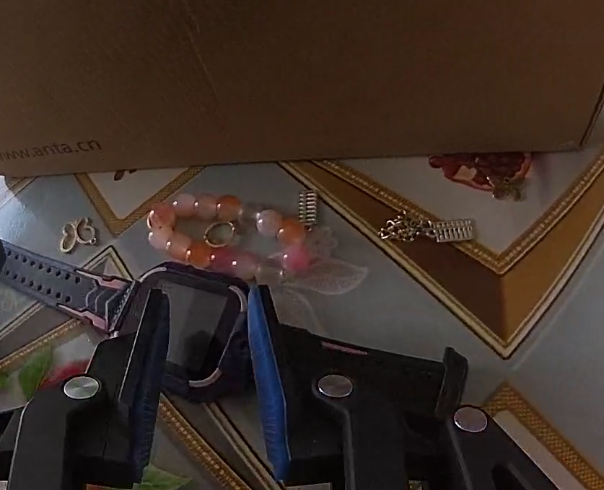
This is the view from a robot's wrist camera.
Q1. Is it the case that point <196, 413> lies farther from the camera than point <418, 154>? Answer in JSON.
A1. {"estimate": false}

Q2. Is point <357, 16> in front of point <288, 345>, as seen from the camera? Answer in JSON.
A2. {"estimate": false}

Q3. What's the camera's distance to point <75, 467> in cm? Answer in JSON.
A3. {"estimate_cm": 6.1}

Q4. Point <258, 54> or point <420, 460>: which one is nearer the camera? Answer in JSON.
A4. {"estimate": "point <420, 460>"}

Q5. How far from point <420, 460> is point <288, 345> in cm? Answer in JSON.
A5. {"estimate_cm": 4.2}

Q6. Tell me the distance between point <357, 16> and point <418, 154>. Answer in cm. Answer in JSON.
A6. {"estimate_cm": 9.9}

